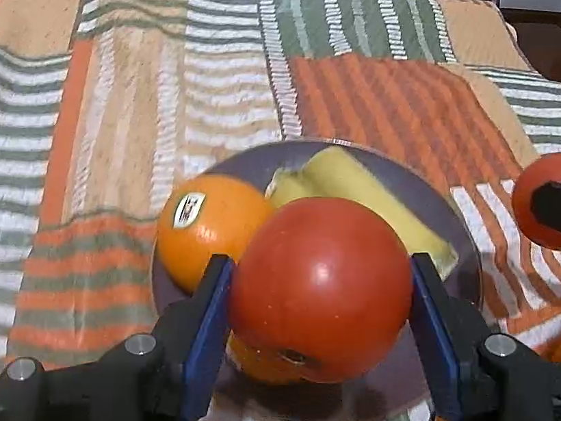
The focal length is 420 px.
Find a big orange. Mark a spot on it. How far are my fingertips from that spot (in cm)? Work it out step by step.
Where the fingertips would meet: pixel (321, 266), depth: about 13.1 cm
Big orange: pixel (213, 213), depth: about 19.9 cm
Forward = object depth - fingertip depth = 19.9 - 13.1 = 6.8 cm
Right of the fingertips: about -5.3 cm
Down from the fingertips: about -0.7 cm
Distance = sqrt(forward^2 + right^2 + down^2) = sqrt(6.8^2 + (-5.3)^2 + (-0.7)^2) = 8.6 cm
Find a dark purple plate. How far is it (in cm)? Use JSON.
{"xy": [388, 390], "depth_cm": 18.7}
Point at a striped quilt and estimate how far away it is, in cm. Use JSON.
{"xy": [144, 47], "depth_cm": 32.8}
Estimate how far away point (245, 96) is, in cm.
33.5
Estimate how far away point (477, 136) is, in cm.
33.8
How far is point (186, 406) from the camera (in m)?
0.06
